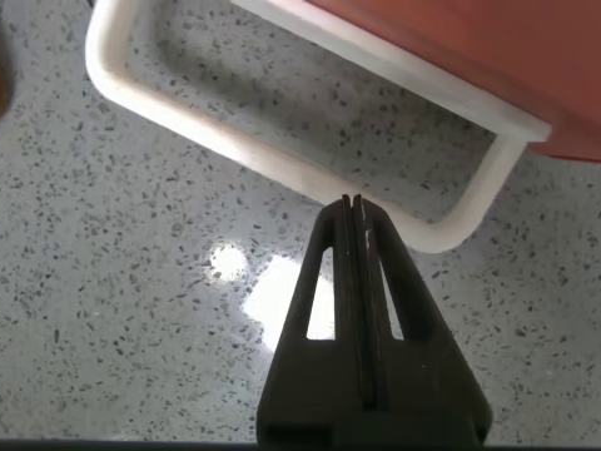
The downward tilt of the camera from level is 77 deg.
